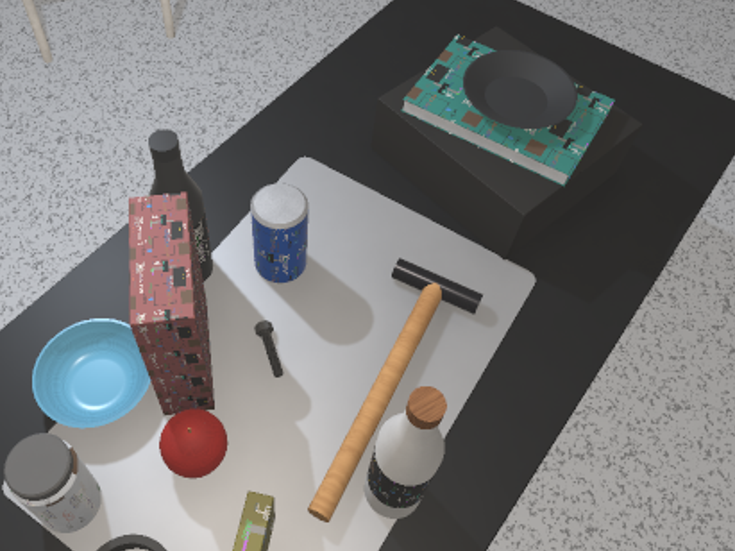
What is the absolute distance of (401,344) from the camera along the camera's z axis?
83.5 centimetres

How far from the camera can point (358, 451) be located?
2.505 ft

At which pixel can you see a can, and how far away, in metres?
(279,231), 0.797 metres

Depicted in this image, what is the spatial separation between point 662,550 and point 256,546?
3.685 feet

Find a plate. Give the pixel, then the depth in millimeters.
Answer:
[519, 90], 942 millimeters

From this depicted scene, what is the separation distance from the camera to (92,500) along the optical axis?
693mm

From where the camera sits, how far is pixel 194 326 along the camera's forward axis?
0.633m

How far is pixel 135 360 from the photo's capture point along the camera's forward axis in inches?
31.74

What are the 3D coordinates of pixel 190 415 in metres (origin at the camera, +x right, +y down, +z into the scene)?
(-0.182, 0.144, 0.726)

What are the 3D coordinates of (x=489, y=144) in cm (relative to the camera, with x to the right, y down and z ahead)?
(14.9, -16.3, 90.5)

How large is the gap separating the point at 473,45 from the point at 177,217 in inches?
20.43

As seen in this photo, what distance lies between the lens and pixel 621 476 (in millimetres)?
1567

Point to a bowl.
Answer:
(90, 374)

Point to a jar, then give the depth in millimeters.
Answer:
(52,482), 614 millimeters

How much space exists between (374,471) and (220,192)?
0.457 metres

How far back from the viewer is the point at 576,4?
7.975ft

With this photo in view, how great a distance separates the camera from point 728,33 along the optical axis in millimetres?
2405
